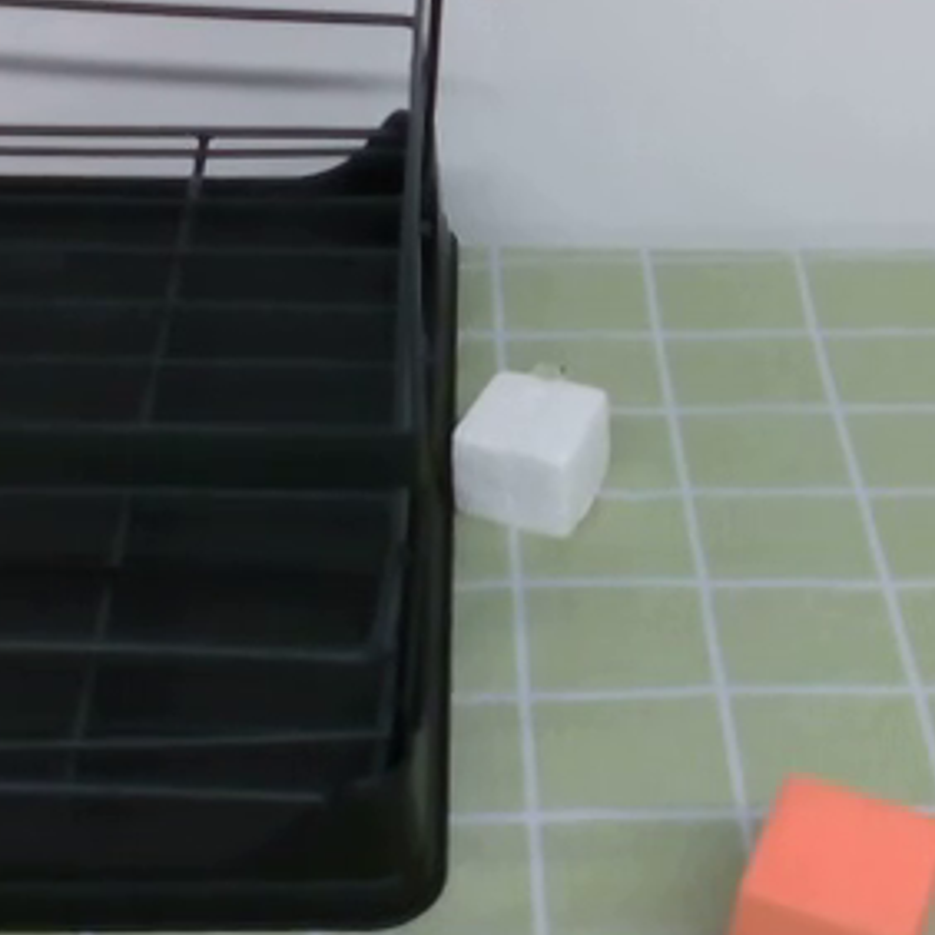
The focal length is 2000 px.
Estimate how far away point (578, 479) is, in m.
0.528
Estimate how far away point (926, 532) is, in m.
0.545
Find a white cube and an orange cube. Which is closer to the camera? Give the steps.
White cube: pixel (535, 436), depth ≈ 51.8 cm
Orange cube: pixel (843, 873), depth ≈ 39.1 cm
Depths: 39.1 < 51.8
Closer to the camera: orange cube
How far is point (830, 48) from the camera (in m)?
0.629
